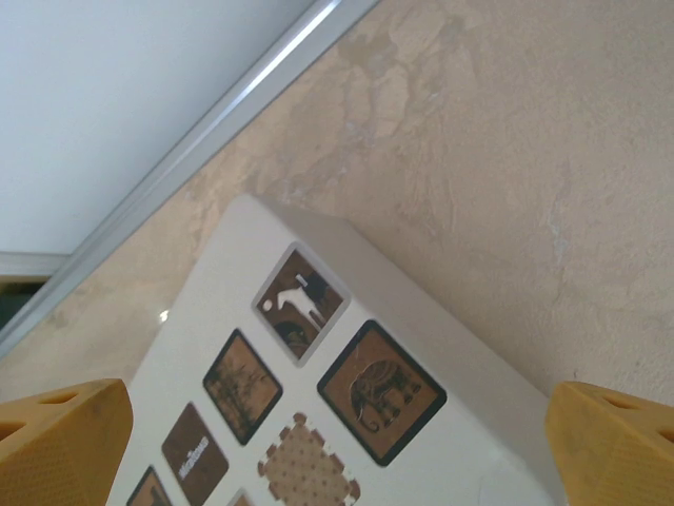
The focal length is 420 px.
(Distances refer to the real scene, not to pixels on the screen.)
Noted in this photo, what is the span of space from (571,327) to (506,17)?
16.1cm

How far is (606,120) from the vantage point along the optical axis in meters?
0.188

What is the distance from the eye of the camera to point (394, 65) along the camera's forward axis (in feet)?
0.822

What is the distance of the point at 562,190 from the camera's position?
196 millimetres

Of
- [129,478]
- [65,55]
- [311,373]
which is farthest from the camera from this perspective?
[65,55]

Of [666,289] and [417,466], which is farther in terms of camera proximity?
[666,289]

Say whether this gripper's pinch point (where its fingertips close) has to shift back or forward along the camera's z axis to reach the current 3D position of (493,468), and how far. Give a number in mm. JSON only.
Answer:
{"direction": "forward", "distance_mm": 34}

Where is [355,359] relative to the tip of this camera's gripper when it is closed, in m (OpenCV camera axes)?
(0.007, 0.007, 0.062)

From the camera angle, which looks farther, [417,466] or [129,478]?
[129,478]

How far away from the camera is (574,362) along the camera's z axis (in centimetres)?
19.0

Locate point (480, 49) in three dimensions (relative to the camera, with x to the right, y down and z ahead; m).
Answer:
(0.079, -0.108, 0.222)

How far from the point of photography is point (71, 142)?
0.391 meters

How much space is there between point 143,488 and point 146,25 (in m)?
0.314

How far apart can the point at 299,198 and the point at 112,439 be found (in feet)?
0.697

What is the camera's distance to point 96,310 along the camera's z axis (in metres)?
0.431

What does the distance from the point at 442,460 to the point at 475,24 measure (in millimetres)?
215

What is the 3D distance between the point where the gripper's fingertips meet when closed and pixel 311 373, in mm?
75

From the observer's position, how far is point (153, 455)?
0.730 feet

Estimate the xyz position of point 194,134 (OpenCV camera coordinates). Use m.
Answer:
(-0.125, -0.104, 0.369)

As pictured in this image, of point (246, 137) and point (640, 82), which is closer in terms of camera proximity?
point (640, 82)

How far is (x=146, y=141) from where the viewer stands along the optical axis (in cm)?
42.6

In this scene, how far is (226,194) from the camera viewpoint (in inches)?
12.91

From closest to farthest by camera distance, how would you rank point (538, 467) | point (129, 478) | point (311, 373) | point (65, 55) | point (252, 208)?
point (538, 467) < point (311, 373) < point (252, 208) < point (129, 478) < point (65, 55)

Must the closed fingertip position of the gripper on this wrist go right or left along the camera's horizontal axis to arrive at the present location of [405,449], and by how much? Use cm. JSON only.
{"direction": "right", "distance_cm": 2.4}

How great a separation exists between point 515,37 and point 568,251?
4.44 inches

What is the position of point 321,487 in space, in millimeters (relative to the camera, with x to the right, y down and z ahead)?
(-5, 93, 161)

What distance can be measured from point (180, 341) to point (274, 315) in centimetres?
6.7
